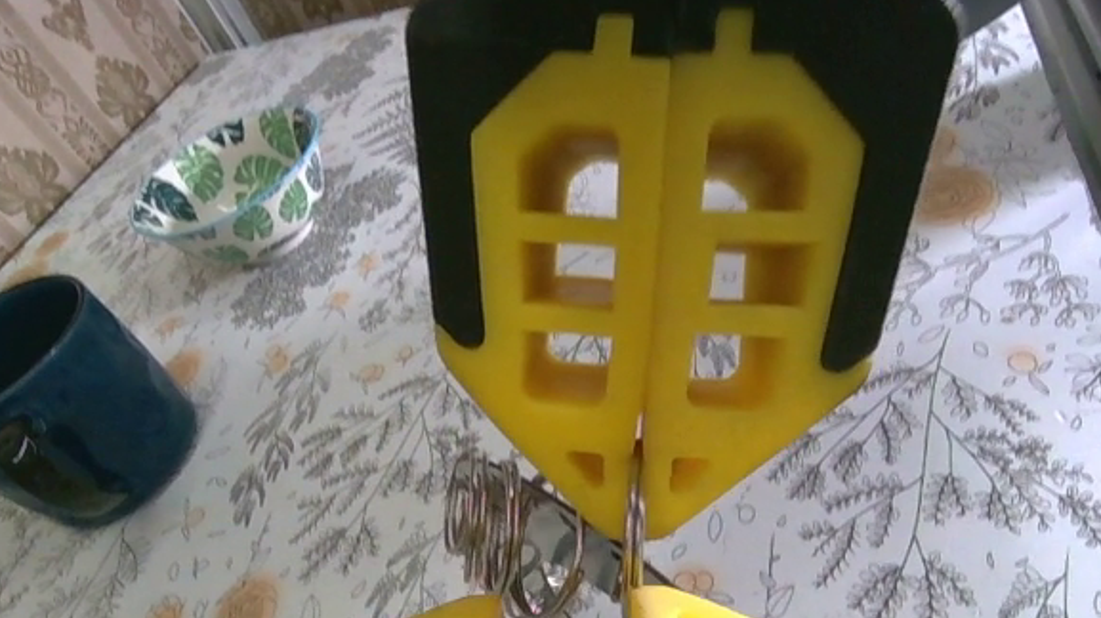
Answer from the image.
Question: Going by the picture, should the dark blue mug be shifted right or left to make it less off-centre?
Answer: right

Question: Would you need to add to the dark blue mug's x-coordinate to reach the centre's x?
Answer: yes

